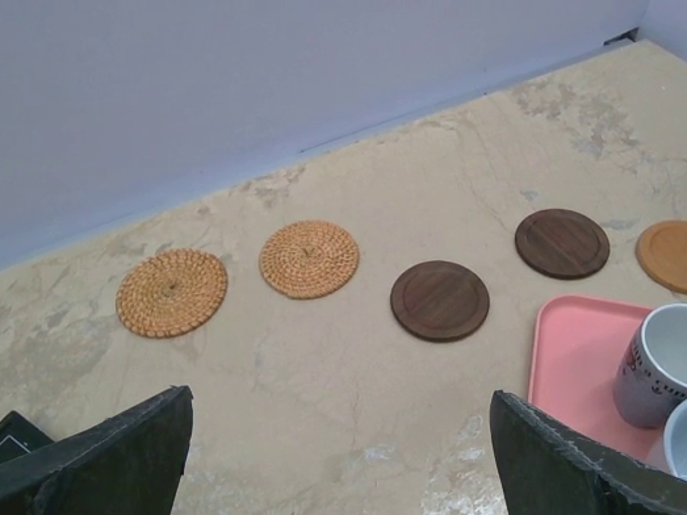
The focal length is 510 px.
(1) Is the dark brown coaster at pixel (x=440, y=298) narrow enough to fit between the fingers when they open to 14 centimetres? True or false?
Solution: True
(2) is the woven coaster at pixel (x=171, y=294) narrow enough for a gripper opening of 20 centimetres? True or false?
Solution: True
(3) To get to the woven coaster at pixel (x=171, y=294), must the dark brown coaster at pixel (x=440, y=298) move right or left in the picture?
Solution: Left
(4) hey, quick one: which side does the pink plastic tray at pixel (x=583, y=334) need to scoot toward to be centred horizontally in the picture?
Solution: Left
